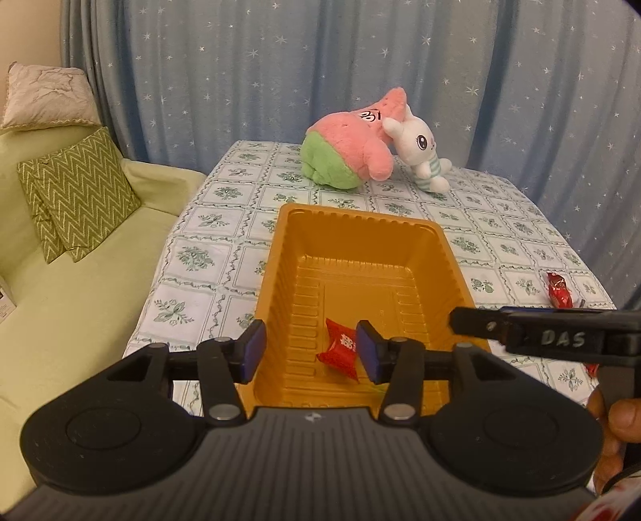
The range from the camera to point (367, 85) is 73 centimetres.
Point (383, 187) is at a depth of 57 centimetres.
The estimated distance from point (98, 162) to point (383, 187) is 95 centimetres.
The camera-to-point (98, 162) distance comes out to 83 centimetres.
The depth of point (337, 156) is 49 centimetres.
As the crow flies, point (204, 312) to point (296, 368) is 12 centimetres.
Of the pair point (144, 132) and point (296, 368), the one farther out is point (144, 132).
